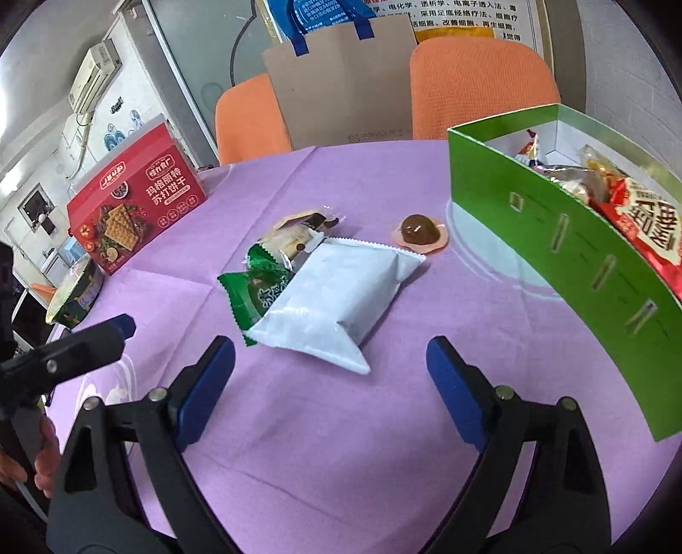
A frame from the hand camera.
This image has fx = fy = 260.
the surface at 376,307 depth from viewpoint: 14.4 cm.
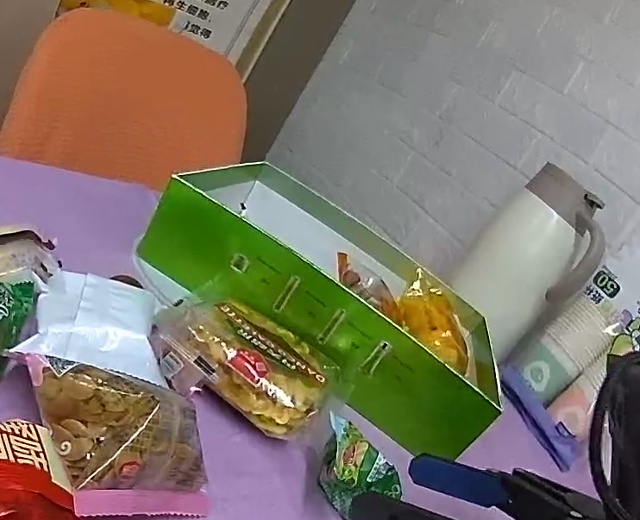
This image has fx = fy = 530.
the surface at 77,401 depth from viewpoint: 18.2 cm.
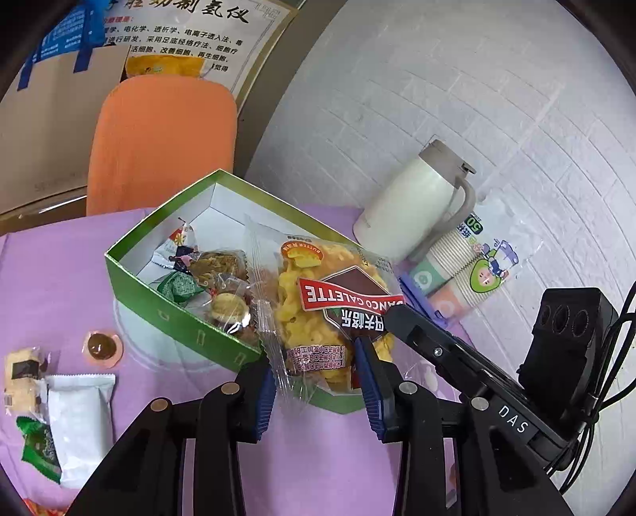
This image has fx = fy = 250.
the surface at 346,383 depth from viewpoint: 11.5 cm.
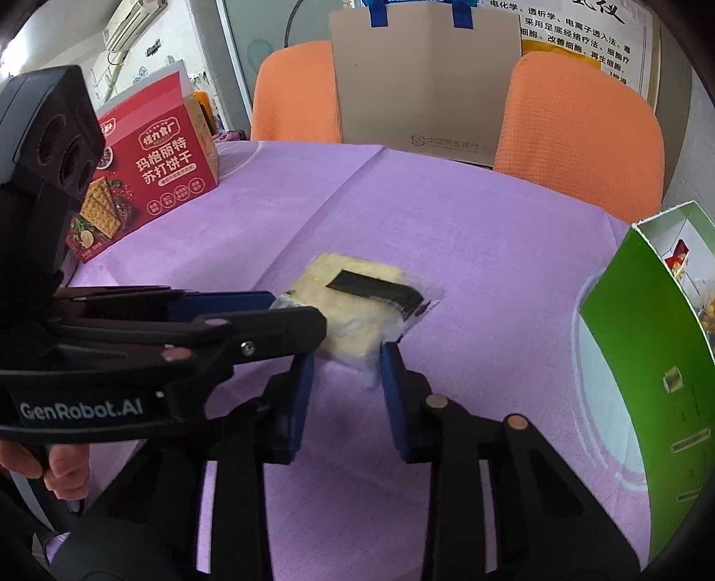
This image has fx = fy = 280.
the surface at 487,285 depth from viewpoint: 14.6 cm.
